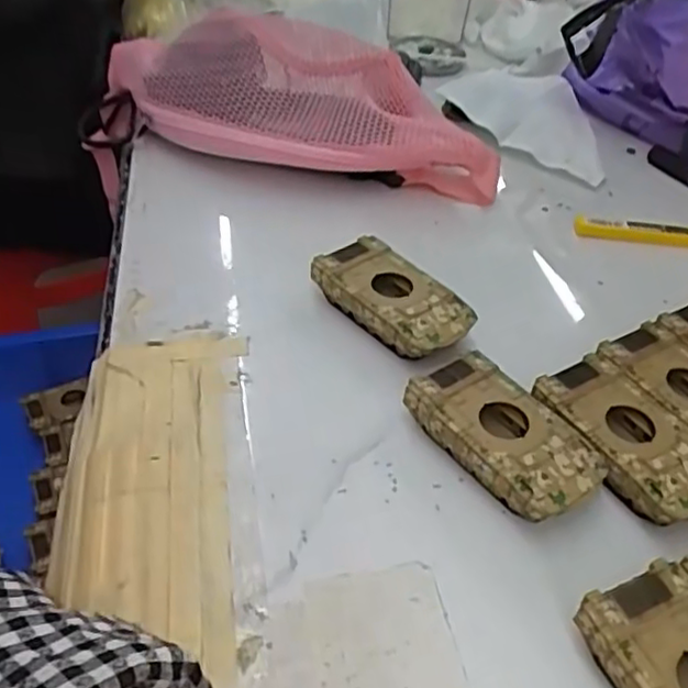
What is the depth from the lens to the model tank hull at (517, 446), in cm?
35.5
